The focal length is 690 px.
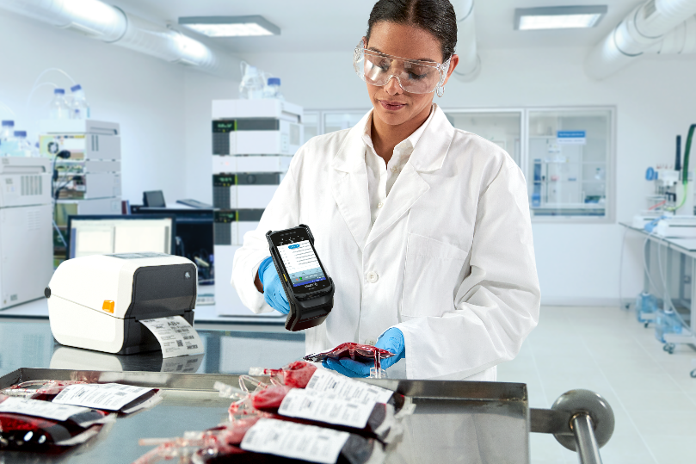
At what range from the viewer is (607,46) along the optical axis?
614cm

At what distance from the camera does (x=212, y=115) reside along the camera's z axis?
4168 millimetres

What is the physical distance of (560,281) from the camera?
7.37 m

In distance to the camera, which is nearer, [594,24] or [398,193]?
[398,193]

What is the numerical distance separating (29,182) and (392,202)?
118 inches

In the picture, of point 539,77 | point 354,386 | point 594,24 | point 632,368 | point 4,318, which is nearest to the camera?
point 354,386

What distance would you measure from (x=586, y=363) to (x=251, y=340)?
377cm

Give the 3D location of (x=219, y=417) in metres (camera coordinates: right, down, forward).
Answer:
(-0.19, 0.27, 0.99)

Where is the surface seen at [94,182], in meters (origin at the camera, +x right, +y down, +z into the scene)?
(-1.66, -0.33, 4.46)

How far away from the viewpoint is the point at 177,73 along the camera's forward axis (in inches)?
311

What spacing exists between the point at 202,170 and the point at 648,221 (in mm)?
4803

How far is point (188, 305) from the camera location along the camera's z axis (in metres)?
1.65

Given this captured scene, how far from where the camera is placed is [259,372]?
1.05 m

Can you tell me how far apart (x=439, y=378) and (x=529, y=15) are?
16.0ft

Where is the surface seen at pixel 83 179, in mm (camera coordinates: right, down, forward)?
(-1693, -335, 4345)

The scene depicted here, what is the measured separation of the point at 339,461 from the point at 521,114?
7.06 metres

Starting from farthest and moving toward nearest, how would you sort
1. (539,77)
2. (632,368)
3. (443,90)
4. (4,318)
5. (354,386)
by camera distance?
(539,77)
(632,368)
(4,318)
(443,90)
(354,386)

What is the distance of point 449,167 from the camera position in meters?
1.44

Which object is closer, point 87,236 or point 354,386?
point 354,386

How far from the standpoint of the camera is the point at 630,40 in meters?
5.50

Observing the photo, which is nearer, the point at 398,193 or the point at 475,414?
the point at 475,414

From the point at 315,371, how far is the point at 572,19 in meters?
5.64

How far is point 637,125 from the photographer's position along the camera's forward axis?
716cm
